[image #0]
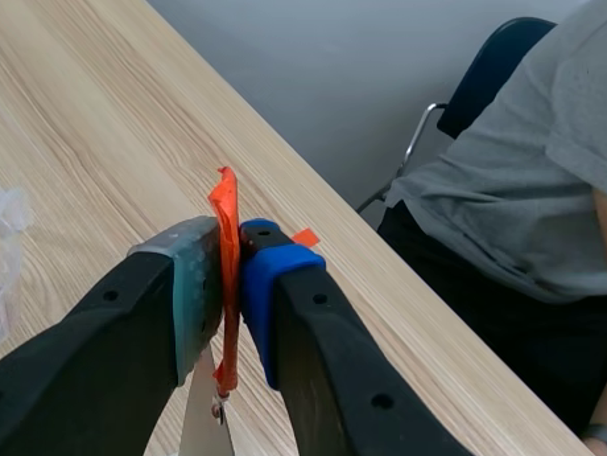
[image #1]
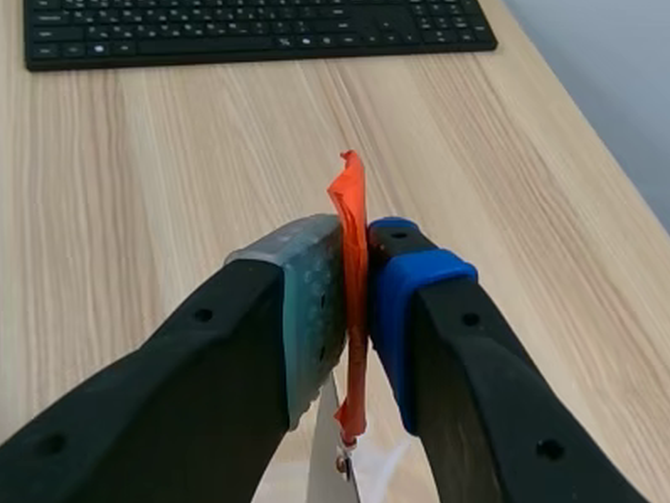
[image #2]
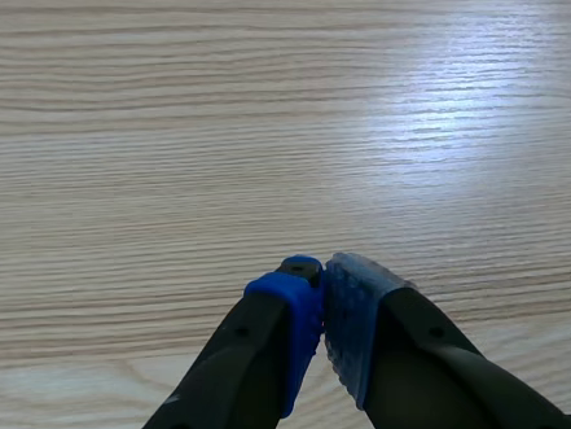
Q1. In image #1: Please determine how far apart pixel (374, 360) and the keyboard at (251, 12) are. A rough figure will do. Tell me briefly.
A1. They're about 347 millimeters apart.

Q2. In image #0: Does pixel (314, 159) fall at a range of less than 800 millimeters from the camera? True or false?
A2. false

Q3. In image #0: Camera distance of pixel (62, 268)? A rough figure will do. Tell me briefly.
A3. That's 440 millimeters.

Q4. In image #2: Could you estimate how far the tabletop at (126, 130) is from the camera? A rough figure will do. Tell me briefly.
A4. Depth: 196 millimeters.

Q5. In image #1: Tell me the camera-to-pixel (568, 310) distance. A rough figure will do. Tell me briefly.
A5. 463 millimeters.

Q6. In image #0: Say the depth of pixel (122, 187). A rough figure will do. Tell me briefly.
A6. Somewhere near 507 millimeters.

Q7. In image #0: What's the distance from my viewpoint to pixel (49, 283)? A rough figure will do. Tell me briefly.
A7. Roughly 429 millimeters from the viewpoint.

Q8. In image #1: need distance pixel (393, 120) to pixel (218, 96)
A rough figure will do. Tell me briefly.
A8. 144 millimeters or so.

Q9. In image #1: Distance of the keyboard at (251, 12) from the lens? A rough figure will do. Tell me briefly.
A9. It's about 596 millimeters away.

